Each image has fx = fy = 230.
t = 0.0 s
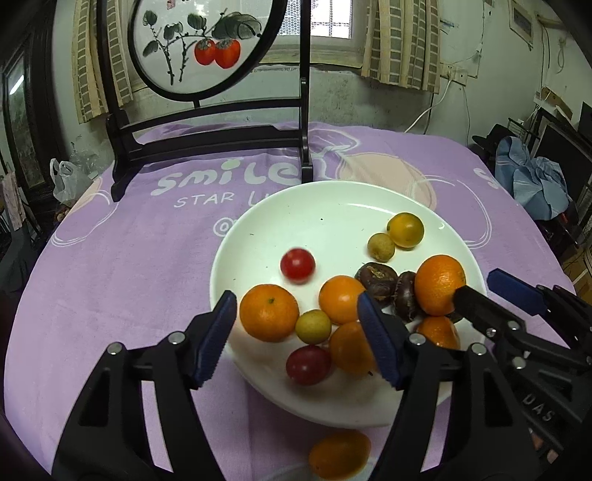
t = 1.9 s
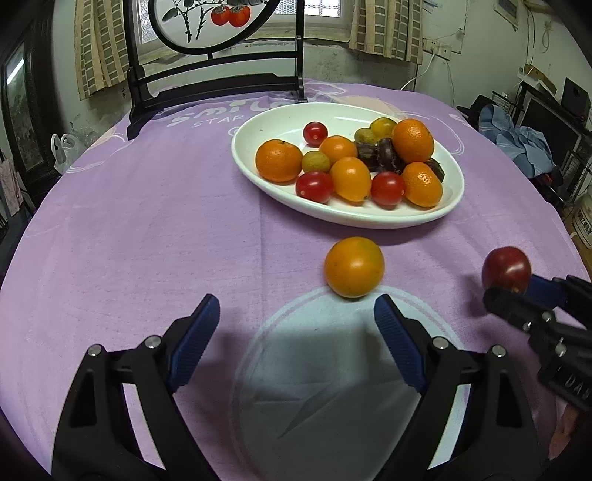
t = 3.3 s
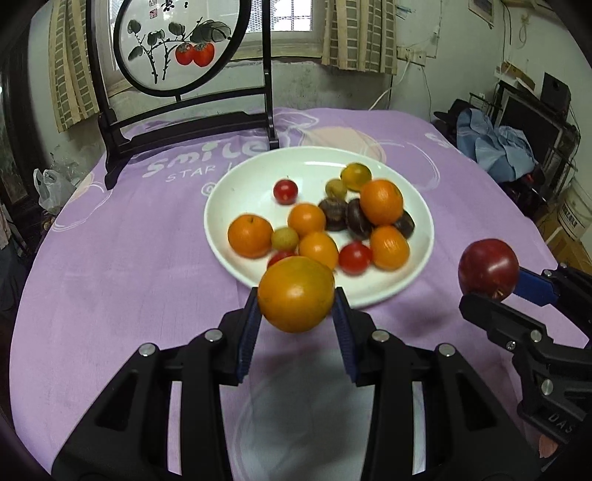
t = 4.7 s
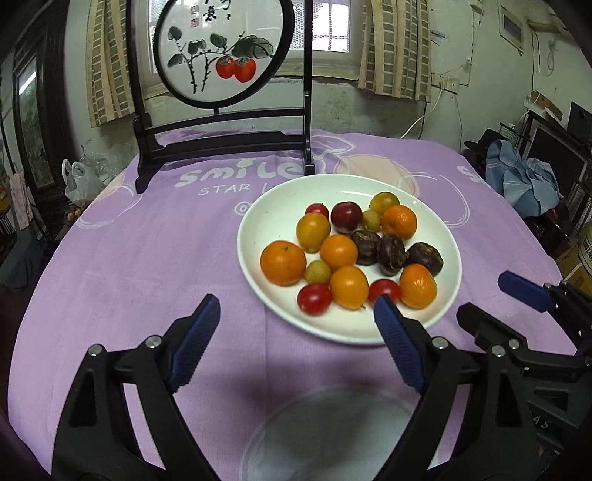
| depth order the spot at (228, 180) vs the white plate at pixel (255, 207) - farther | the spot at (228, 180) |
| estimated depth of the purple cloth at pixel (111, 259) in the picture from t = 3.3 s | 0.22 m |
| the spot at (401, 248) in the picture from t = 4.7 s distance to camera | 0.22 m |
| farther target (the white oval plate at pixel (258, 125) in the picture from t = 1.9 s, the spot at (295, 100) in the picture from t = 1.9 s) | the spot at (295, 100) in the picture from t = 1.9 s |
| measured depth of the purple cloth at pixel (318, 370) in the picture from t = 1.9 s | 0.11 m |
